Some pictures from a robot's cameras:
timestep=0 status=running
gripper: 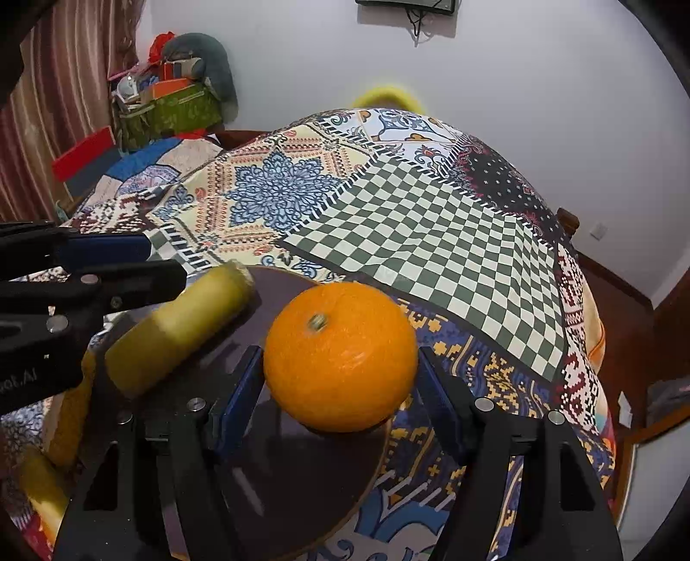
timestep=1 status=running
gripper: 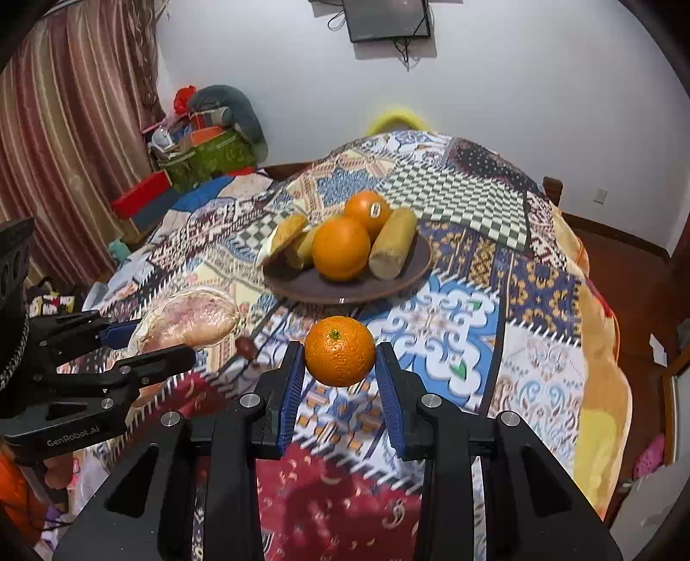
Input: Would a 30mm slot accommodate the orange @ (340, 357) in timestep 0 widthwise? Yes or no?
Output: no
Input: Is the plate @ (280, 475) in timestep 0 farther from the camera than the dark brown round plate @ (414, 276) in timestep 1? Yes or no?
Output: no
